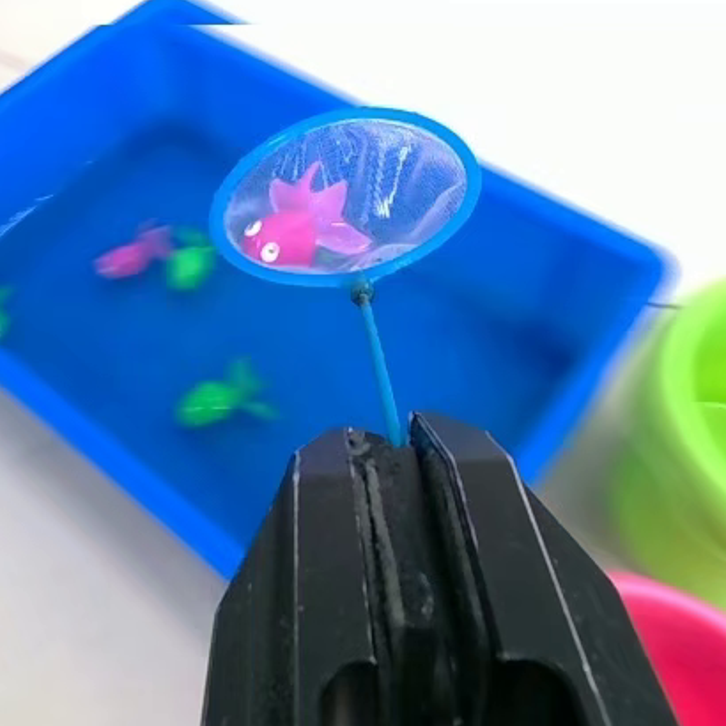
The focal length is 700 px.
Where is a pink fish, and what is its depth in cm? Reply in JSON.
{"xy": [307, 222], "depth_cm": 19.5}
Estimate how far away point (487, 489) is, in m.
0.068
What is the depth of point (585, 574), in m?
0.062
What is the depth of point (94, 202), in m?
0.342
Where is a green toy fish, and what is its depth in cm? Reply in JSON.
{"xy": [188, 264], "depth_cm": 30.9}
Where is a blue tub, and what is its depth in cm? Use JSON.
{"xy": [121, 133], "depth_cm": 35.2}
